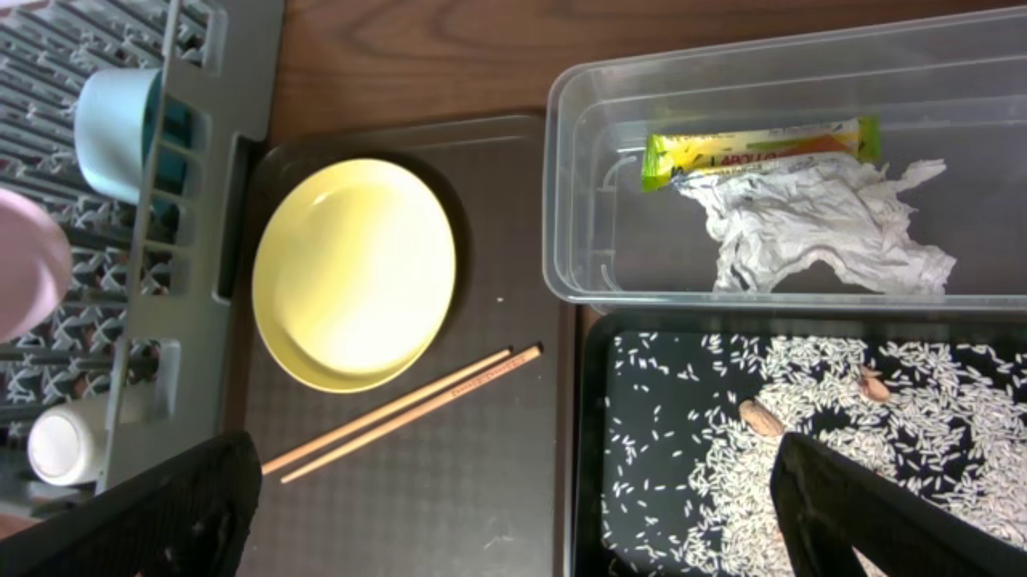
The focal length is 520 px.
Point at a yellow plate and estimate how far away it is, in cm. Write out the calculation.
Position in the image: (355, 266)
Endpoints: (316, 388), (391, 164)
Size in pixels = √((391 - 316)² + (388 - 164)²) = 236 px
Physical size ≈ 18.6 cm
Depth = focal length · physical size / size in pixels = 520 · 18.6 / 236 = 41.0 cm
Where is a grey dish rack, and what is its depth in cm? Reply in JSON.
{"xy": [137, 329], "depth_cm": 37.0}
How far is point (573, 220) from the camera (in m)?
0.288
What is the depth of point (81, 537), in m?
0.062
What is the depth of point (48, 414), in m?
0.368
